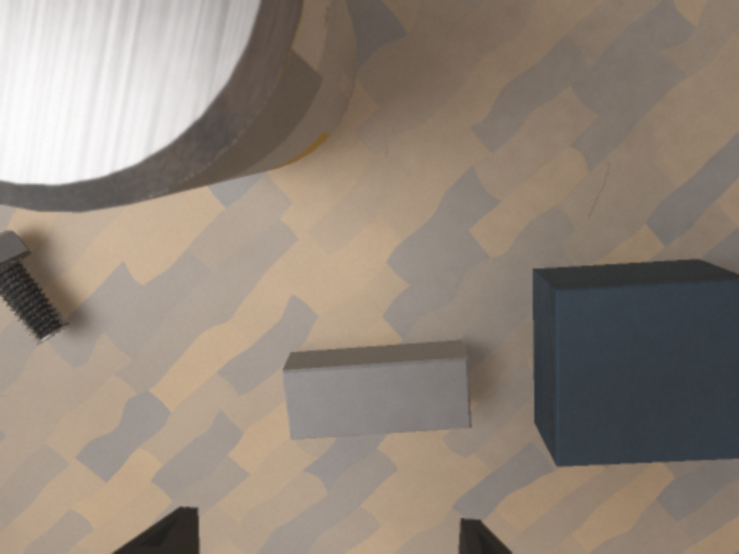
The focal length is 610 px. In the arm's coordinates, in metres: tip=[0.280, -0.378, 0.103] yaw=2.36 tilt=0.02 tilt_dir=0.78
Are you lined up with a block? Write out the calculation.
Block: at (377, 390)
Where the gripper would land: (349, 408)
Offset right in the picture ≈ 0.009 m
Offset up in the picture ≈ 0.006 m
Picture right, in the arm's axes = (cos(yaw), sin(yaw)) = (cos(2.36), sin(2.36)) = (-0.710, 0.704)
Picture up, in the arm's axes = (-sin(yaw), cos(yaw)) = (-0.704, -0.710)
Move = offset right × picture right + offset up × picture up = 0.009 × (-0.710, 0.704) + 0.006 × (-0.704, -0.710) = (-0.011, 0.002) m
Goal = tip + move = (0.280, -0.378) + (-0.011, 0.002) = (0.269, -0.376) m
Distance to move = √((-0.011)² + 0.002²) = 0.011 m
Lined up (within 0.02 m)? 0.011 < 0.02, so yes
